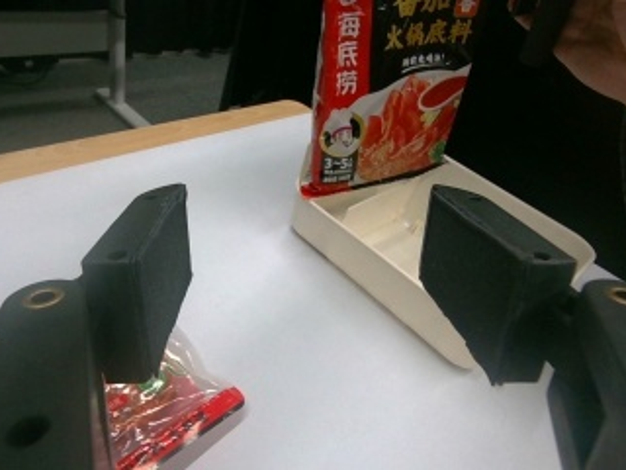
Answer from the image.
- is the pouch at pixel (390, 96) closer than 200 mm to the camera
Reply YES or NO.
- NO.
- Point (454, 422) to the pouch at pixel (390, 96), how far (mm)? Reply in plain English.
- roughly 257 mm
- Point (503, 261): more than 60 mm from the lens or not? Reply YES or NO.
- YES.
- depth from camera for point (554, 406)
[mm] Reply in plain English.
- Roughly 76 mm.
